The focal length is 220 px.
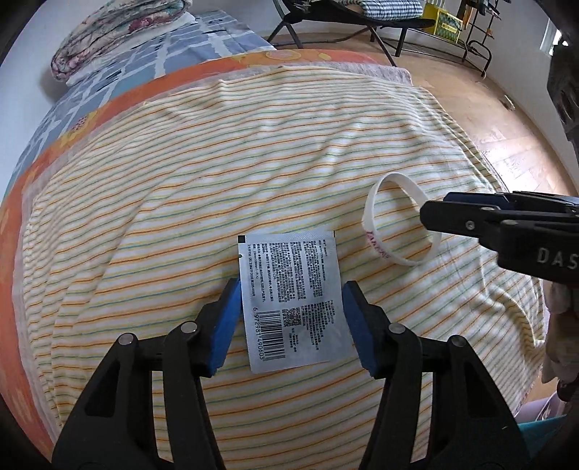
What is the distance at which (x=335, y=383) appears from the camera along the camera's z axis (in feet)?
0.333

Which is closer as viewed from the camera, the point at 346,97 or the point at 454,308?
the point at 454,308

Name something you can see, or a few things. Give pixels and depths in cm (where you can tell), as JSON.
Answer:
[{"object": "white wristband", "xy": [398, 223], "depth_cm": 14.6}, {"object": "silver sachet", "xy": [293, 300], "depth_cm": 12.0}, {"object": "folded floral quilt", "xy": [119, 32]}, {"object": "bed", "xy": [254, 181], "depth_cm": 15.4}]

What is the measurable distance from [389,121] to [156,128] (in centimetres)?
24.0

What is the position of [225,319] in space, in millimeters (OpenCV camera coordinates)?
(-28, 39, 86)

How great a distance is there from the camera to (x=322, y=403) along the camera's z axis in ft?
0.314

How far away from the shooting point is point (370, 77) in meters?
0.242

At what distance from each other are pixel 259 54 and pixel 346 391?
45.9 cm

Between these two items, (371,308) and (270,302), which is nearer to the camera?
(371,308)

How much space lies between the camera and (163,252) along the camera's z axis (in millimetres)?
128

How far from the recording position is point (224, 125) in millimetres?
180

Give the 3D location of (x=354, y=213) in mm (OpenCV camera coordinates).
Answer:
(43, -10, 147)

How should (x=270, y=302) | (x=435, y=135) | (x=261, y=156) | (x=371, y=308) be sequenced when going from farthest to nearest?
(x=435, y=135)
(x=261, y=156)
(x=270, y=302)
(x=371, y=308)

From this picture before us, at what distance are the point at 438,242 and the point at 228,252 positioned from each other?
150mm

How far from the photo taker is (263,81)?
21.4 centimetres

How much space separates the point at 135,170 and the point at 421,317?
250 mm

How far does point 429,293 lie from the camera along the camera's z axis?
125mm

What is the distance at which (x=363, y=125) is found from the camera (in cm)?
18.9
